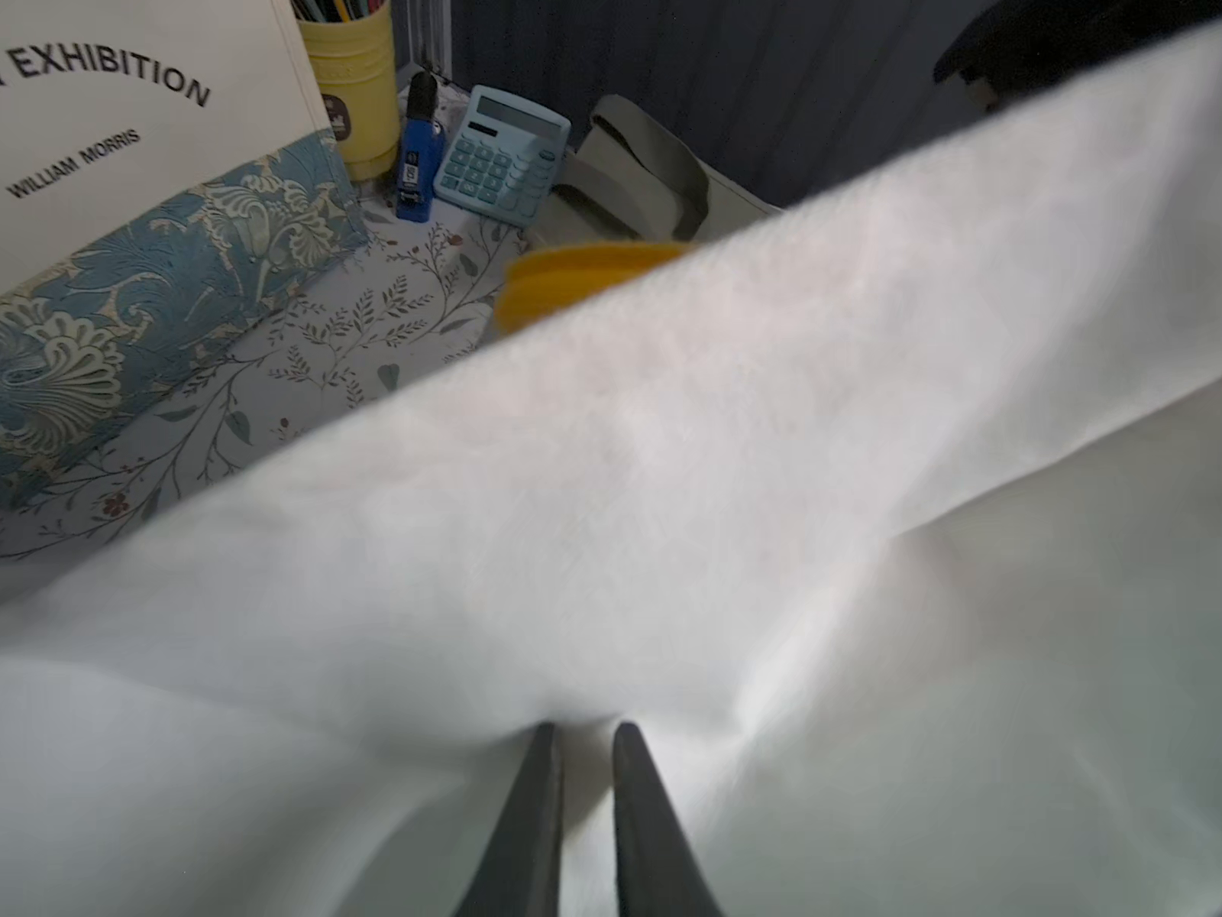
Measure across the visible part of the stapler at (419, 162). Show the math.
True span ≈ 16.1 cm
Edges: (410, 220), (433, 73)
Apparent span = √((433 − 410)² + (220 − 73)²) = 149 px
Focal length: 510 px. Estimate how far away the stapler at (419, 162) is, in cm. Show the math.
Distance = focal length × true span ÷ apparent span = 510 × 16.1 ÷ 149 = 55.1 cm
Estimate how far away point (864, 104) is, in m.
0.542
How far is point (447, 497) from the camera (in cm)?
6.3
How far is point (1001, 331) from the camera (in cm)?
7.1
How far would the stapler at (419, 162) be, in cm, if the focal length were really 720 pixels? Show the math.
Distance = focal length × true span ÷ apparent span = 720 × 16.1 ÷ 149 = 77.8 cm
